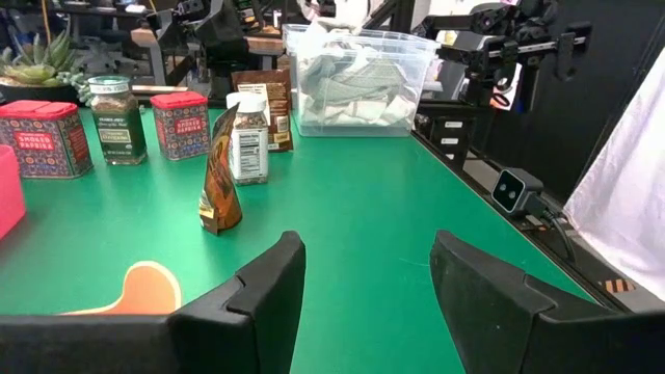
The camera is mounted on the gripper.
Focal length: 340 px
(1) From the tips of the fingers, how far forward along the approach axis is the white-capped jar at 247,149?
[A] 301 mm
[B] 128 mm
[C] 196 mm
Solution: [A] 301 mm
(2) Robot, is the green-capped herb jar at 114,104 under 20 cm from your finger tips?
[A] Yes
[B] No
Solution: [B] No
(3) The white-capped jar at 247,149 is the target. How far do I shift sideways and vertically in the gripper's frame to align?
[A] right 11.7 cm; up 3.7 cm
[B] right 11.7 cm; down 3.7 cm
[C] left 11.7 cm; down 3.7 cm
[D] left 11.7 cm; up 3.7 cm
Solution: [C] left 11.7 cm; down 3.7 cm
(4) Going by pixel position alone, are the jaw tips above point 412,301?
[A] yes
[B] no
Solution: [A] yes
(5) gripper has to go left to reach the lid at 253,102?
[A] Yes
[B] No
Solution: [A] Yes
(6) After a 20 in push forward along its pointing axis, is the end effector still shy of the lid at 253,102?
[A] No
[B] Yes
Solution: [A] No
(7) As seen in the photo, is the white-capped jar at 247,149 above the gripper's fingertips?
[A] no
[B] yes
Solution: [B] yes
